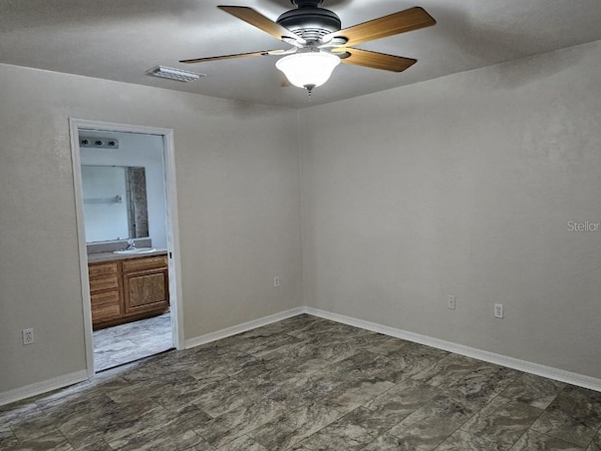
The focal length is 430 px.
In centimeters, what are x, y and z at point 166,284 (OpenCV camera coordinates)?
(-167, 74, 537)

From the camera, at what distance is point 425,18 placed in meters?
1.75

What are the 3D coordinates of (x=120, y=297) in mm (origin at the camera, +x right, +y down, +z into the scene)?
(-2076, 833, 4958)

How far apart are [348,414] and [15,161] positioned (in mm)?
2984

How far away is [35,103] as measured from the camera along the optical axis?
3238 mm

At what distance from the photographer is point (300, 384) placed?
3311 mm

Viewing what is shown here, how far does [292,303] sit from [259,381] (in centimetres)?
176

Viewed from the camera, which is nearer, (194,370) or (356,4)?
(356,4)

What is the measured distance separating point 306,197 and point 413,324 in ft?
6.23

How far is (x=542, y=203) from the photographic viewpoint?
3.22 metres

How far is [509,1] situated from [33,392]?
13.4ft

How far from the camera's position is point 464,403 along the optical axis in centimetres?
292

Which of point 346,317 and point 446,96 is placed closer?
point 446,96

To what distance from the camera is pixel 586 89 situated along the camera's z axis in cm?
297

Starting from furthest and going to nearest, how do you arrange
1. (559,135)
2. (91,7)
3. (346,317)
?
(346,317) > (559,135) > (91,7)

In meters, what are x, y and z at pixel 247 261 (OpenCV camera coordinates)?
(-0.57, 0.39, 4.63)

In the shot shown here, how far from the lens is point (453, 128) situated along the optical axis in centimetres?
371

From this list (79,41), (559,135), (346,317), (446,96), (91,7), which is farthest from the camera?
(346,317)

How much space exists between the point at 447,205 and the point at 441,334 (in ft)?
3.95

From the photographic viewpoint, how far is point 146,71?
3.31 m

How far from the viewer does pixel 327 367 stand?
360 cm

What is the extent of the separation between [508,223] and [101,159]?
4707 mm
